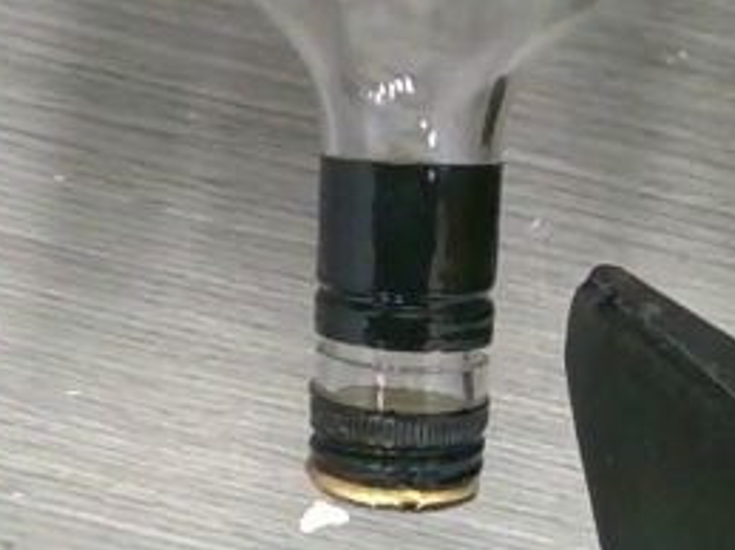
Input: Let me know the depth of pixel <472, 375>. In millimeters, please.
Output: 192 millimeters.
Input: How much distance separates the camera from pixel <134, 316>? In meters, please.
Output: 0.28 meters.
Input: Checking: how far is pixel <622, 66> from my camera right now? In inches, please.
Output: 11 inches.
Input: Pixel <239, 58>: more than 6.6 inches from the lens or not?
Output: Yes.
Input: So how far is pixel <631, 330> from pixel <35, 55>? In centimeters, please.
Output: 18 centimeters.
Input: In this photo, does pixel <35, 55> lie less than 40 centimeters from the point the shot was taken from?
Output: Yes.
